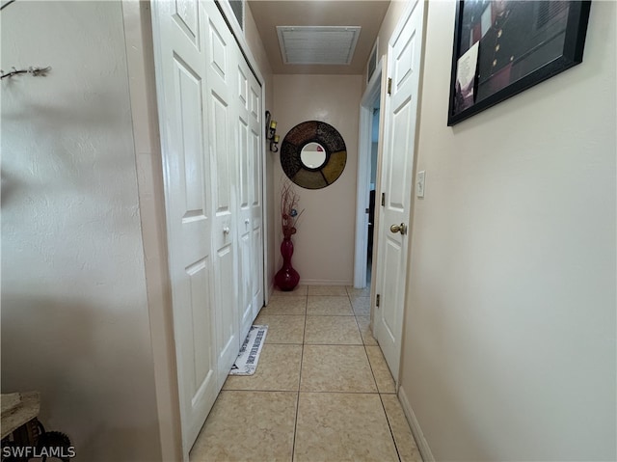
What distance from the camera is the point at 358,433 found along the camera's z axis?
1.14 meters

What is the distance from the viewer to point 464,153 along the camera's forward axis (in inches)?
32.0

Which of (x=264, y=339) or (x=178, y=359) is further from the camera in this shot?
(x=264, y=339)

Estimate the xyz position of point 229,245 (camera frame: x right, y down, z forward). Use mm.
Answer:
(-468, 86, 1467)

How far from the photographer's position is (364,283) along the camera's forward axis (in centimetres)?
297

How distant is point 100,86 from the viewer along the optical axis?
685mm

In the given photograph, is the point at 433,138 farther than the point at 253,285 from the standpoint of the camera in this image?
No

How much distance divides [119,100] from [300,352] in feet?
5.47

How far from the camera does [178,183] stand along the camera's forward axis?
2.90 ft

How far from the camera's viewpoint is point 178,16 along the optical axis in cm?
87

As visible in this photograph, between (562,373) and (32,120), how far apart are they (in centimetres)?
143

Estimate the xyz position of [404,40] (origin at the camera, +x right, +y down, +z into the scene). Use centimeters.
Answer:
(53, -106, 136)

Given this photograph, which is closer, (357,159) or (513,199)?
(513,199)

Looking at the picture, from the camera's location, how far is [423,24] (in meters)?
1.13

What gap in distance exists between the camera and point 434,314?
38.8 inches

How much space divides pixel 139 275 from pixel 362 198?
2.35m

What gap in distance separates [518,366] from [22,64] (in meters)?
1.51

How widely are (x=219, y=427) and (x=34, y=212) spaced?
1.15 metres

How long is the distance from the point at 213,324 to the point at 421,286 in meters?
1.02

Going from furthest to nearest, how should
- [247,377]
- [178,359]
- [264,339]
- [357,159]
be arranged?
[357,159] → [264,339] → [247,377] → [178,359]

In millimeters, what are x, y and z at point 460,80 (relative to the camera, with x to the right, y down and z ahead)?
(500, -496, 812)

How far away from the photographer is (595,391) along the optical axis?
0.42 meters

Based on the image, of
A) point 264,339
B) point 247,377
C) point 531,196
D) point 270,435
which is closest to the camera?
point 531,196
